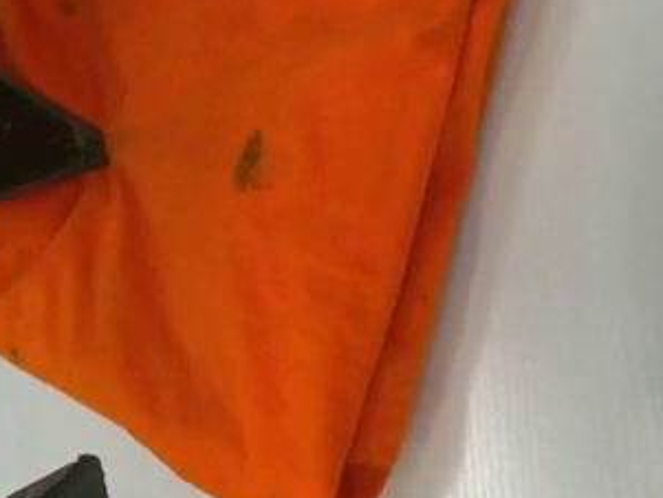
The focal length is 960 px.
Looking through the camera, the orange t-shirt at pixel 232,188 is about 32.2 centimetres away.
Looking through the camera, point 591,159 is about 27.4 centimetres away.
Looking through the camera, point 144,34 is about 36.0 centimetres away.
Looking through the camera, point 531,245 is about 28.4 centimetres away.
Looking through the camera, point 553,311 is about 27.8 centimetres away.
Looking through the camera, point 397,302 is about 29.0 centimetres away.
